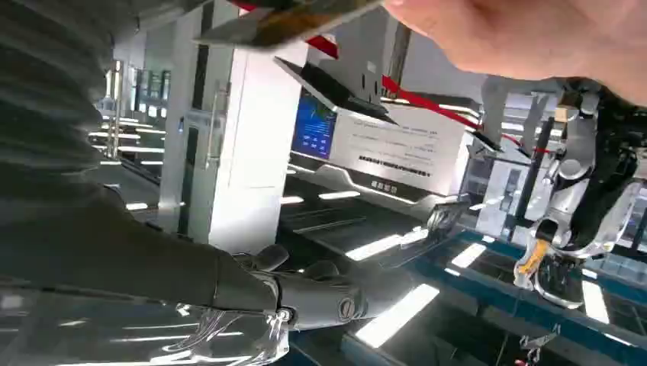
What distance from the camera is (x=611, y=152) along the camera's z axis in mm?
1355

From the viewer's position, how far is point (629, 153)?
4.428 feet

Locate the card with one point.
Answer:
(286, 18)

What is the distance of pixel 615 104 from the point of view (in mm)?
1312
